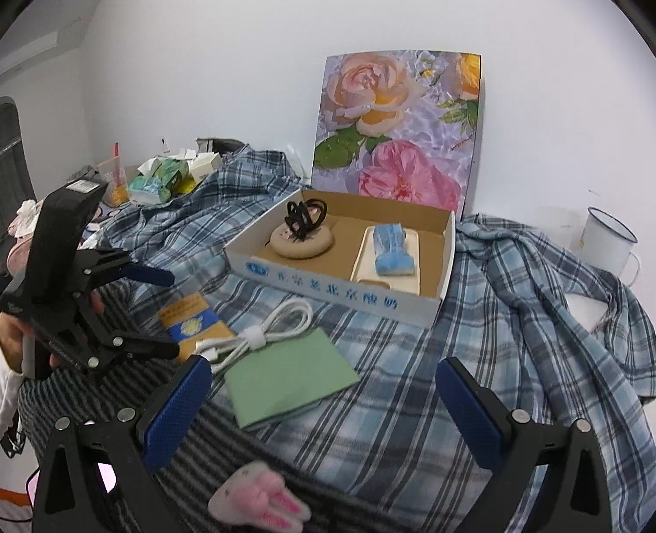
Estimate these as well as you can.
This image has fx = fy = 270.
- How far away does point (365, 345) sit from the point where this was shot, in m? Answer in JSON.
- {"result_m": 0.222}
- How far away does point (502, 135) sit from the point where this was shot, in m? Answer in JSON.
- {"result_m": 0.359}
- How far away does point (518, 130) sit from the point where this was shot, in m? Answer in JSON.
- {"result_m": 0.337}
